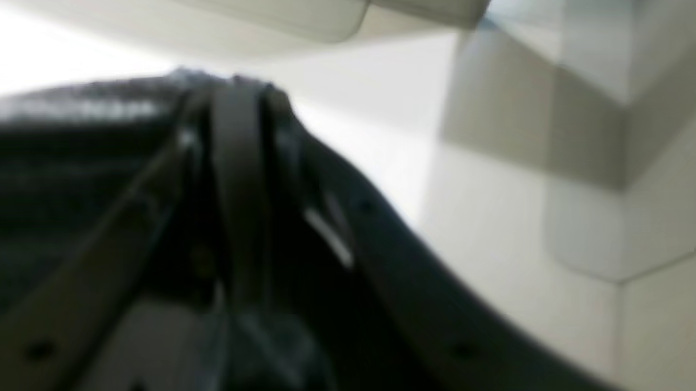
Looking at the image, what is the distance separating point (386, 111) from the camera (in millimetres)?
471

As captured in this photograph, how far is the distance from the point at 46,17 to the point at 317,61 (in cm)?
25.9

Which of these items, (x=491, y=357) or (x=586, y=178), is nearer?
(x=491, y=357)

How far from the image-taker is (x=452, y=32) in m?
0.515

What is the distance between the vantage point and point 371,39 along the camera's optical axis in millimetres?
499

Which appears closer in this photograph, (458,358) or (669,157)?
(458,358)

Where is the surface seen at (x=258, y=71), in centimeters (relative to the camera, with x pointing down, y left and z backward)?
(-11.1, 8.1, -46.7)

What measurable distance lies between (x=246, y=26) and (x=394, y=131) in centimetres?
16.9

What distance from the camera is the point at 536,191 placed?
0.460 m

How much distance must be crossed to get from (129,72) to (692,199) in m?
0.433

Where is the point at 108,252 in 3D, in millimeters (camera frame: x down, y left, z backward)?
(8, 33, -71)

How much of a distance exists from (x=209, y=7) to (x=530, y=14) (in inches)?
12.10

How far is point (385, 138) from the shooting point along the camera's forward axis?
1.508 ft

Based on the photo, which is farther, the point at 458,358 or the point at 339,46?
the point at 339,46

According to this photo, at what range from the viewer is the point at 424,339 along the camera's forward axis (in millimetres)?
61

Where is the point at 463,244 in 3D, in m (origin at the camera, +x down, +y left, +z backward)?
(0.036, -0.085, -0.432)

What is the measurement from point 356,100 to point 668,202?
23.6 cm

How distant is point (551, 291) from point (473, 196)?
0.087 metres

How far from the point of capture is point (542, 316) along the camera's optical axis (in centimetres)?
41.9

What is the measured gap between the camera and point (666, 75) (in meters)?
0.467

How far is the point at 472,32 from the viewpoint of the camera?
1.700 ft
